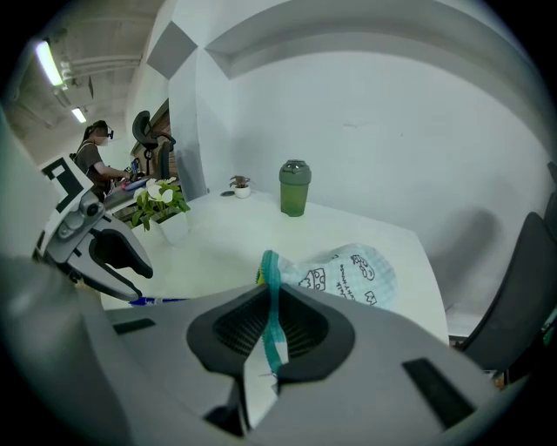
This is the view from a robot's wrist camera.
Measured from the camera, the farther of point (320, 112) and point (203, 268) is point (320, 112).
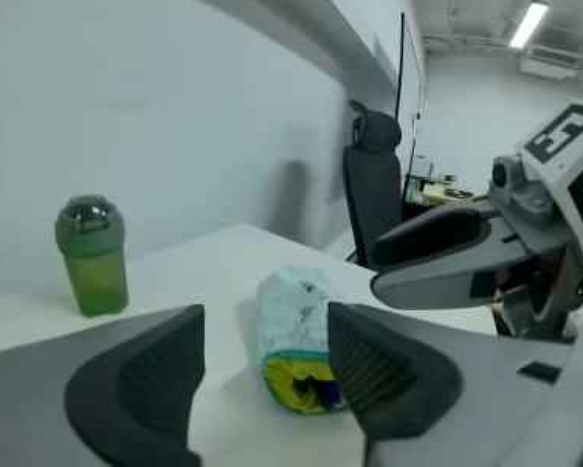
Measured from the camera, the farther of the pouch near (295, 323) and point (304, 110) is point (304, 110).
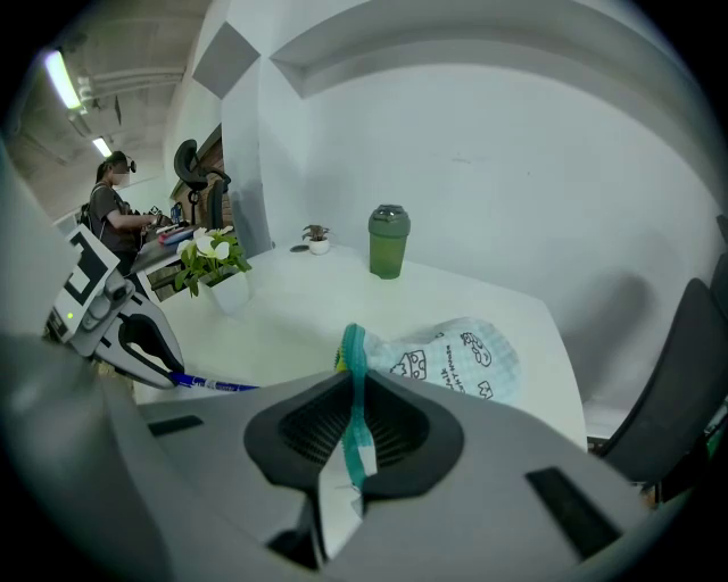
Measured from the camera, the farther of point (491, 151) and point (505, 244) is point (505, 244).
